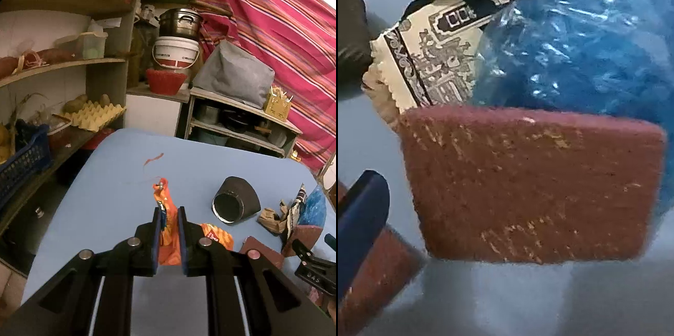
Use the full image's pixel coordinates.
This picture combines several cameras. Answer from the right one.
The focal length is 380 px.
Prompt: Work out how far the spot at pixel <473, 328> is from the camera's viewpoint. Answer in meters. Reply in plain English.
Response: From the viewpoint of this photo, the spot at pixel <473, 328> is 0.139 meters away.

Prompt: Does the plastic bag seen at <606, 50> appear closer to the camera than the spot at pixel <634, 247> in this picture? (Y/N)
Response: Y

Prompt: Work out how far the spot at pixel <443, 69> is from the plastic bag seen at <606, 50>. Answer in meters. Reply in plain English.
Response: The spot at pixel <443, 69> and the plastic bag seen at <606, 50> are 0.059 meters apart.

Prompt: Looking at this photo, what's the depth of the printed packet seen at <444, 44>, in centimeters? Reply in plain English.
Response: In camera coordinates, the printed packet seen at <444, 44> has a depth of 13.1 centimeters.

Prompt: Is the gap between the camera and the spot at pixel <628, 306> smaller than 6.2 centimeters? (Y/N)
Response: N

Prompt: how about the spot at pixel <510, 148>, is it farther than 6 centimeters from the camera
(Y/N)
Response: Y

